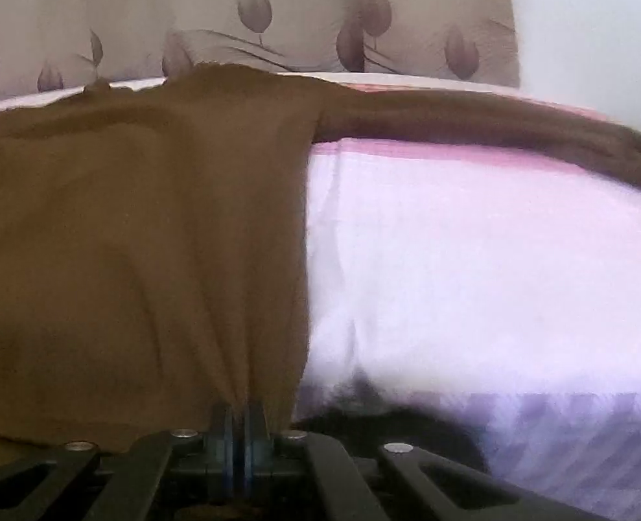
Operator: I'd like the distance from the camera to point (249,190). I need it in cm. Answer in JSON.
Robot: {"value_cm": 29.8}
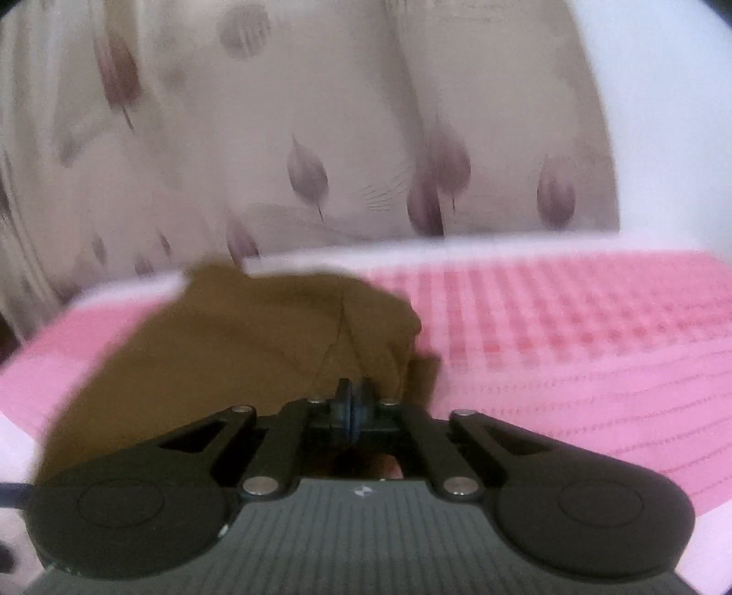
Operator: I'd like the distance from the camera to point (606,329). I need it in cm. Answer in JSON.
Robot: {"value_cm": 21.3}
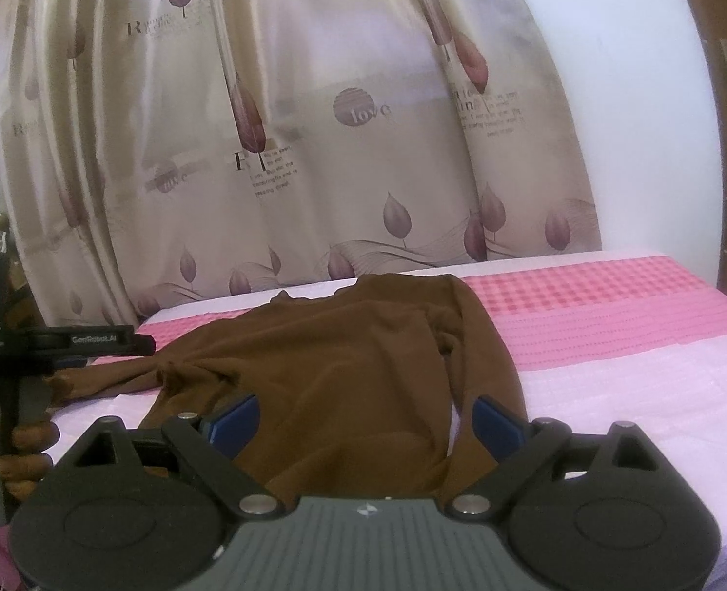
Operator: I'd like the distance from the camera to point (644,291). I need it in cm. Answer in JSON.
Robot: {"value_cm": 43.6}
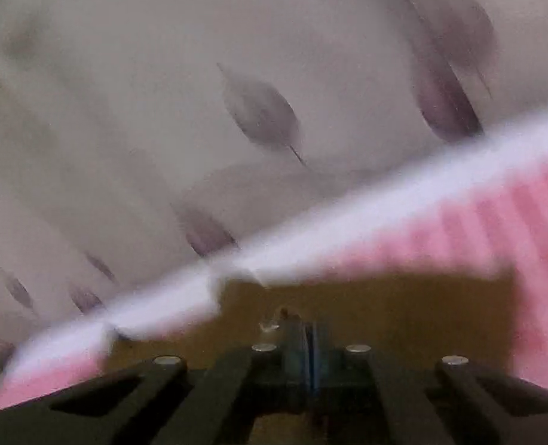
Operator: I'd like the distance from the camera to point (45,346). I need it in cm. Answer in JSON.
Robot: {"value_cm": 62.5}
